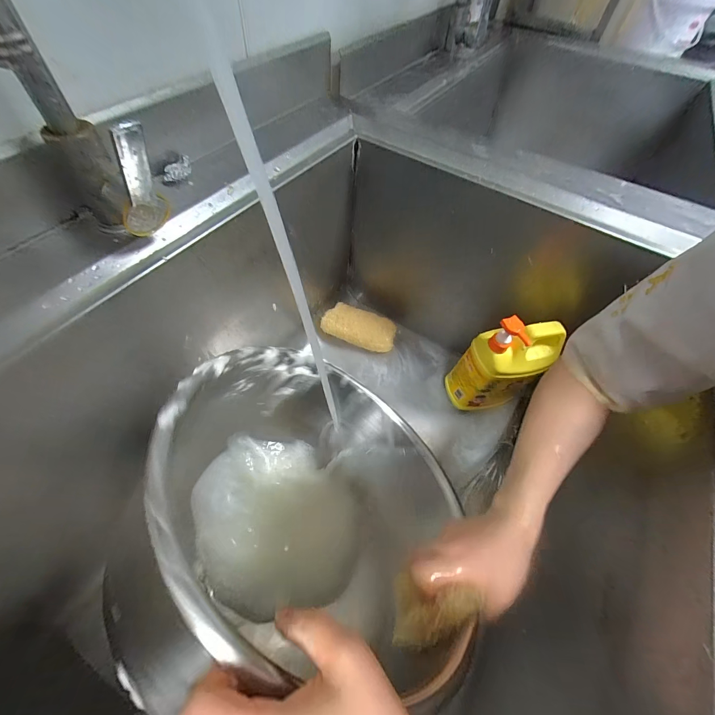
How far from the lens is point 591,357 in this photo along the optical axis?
0.349 metres

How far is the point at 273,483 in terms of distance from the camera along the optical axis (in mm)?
533

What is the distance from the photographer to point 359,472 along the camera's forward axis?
0.537 metres

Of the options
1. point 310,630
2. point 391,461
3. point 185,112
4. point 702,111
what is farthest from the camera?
point 702,111

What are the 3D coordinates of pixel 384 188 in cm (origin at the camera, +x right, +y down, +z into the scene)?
(4.6, -29.0, 56.0)

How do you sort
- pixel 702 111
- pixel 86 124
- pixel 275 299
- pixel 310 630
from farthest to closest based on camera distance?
pixel 702 111 → pixel 275 299 → pixel 86 124 → pixel 310 630

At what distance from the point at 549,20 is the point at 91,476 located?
157.0cm

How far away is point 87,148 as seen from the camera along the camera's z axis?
11.60 inches

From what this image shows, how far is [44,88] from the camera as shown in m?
0.257

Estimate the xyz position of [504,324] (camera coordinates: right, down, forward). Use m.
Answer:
(0.228, -0.052, 0.509)

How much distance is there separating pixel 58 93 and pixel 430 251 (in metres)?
0.542

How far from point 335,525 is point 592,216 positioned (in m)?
0.606

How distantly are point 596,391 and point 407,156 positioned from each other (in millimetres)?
437

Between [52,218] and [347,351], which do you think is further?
[347,351]

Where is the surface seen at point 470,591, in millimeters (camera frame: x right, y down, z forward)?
(108, 224, 313)

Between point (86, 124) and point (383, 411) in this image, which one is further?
point (383, 411)

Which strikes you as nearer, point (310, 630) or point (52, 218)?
point (310, 630)

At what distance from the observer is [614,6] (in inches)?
36.93

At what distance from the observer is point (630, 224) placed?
0.454m

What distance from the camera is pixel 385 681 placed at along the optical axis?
0.574 feet

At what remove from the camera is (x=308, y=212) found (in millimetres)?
596

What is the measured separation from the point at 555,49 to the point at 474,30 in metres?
0.394

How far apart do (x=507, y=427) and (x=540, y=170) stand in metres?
0.457
